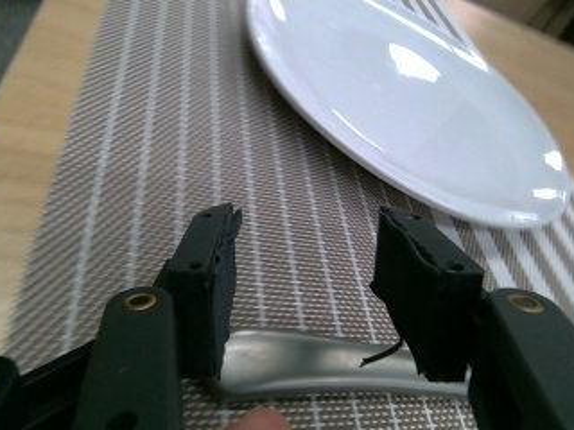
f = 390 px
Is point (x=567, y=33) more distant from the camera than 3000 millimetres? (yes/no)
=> No.
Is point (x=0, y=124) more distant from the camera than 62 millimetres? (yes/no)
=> Yes.
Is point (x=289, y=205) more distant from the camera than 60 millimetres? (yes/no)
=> Yes.
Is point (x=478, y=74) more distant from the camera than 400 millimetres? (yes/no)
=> No.
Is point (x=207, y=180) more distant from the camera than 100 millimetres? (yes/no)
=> Yes.
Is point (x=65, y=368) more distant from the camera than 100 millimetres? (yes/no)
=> No.
